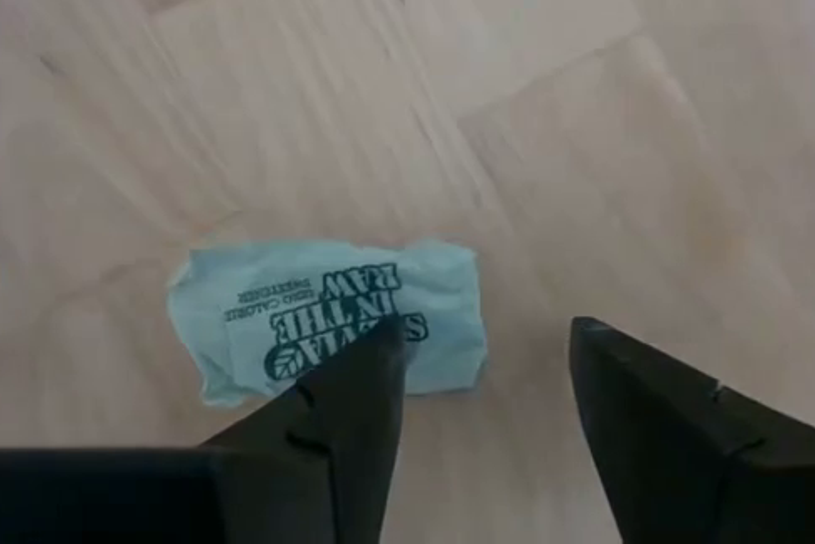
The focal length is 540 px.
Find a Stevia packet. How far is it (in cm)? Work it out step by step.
Pixel: (333, 317)
Endpoints: (174, 329), (480, 308)
Span in pixels = sqrt((480 - 174)^2 + (329 - 308)^2) = 307 px
Physical span: about 6.2 cm
Distance = focal length * physical span / span in pixels = 540 * 6.2 / 307 = 10.9 cm
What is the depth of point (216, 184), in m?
0.112
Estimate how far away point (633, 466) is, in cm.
7.9
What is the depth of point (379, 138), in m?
0.114
